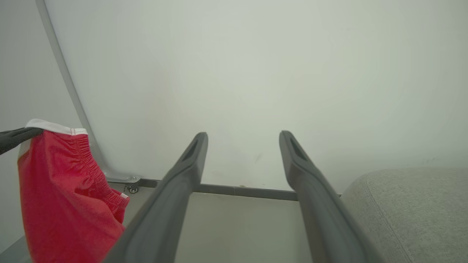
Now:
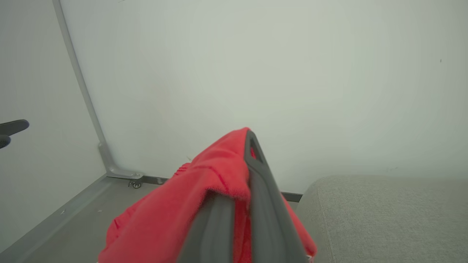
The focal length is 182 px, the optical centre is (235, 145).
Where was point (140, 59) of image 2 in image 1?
[132, 42]
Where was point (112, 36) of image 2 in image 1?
[98, 16]
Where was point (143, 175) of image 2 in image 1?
[140, 178]
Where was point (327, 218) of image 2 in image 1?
[398, 228]
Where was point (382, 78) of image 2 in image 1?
[425, 52]
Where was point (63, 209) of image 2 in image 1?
hidden
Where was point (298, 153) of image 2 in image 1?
[321, 146]
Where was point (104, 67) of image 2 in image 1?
[90, 54]
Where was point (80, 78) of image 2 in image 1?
[63, 69]
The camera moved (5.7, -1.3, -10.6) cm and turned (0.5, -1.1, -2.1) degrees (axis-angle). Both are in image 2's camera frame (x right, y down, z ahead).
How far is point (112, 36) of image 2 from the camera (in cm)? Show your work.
In image 1: (98, 16)
Lens distortion: too large to triangulate
Depth ≈ 71.8 cm
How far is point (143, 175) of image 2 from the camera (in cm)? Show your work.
In image 1: (140, 178)
Lens distortion: small
Without the rotation = (140, 178) rotated by (-0.5, 1.1, 2.1) degrees = (143, 176)
Disparity in y = 176 − 175 = 1 px, too small to triangulate
Depth ≈ 101.3 cm
